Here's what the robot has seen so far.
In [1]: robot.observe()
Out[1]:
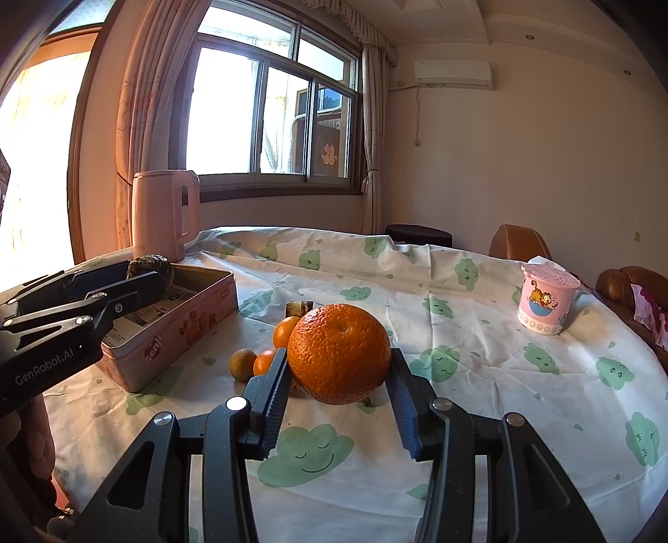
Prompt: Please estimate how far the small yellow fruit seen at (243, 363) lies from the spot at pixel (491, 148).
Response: Roughly 2.57m.

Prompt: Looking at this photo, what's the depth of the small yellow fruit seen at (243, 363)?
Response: About 0.20m.

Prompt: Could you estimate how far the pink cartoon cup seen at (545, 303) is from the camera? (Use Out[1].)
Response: Maybe 0.27m.

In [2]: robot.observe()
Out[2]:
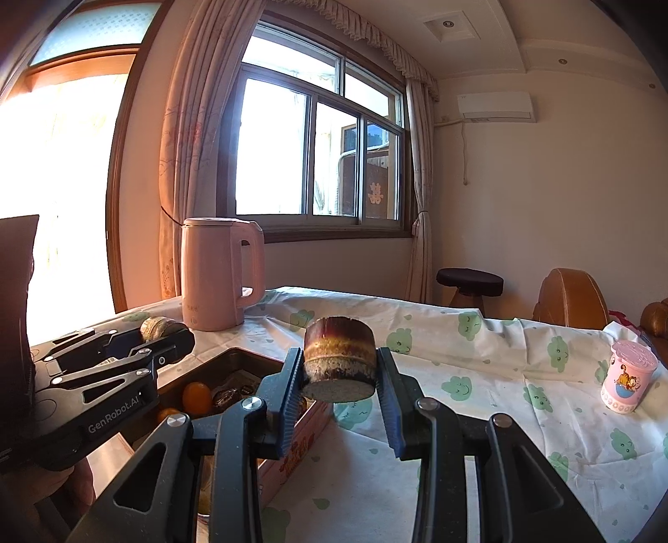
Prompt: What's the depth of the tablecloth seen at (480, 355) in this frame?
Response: Close to 0.35m.

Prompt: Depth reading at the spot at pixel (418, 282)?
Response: 2.31m or so.

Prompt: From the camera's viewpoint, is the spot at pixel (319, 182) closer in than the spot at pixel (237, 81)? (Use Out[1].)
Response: No.

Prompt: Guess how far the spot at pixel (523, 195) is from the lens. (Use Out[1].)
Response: I'd say 1.75m.

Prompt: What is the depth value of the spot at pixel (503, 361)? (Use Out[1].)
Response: The depth is 0.23m.

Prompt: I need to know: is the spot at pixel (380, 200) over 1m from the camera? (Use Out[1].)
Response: Yes.

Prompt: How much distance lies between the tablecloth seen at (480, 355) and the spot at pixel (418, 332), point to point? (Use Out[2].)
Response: I get 0.11m.

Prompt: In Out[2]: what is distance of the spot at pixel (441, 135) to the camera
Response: It's about 2.18m away.

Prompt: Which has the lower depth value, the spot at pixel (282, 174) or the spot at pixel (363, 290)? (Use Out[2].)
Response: The spot at pixel (282, 174) sits closer.

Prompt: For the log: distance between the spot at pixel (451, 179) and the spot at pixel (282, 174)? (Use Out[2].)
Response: I get 1.74m.

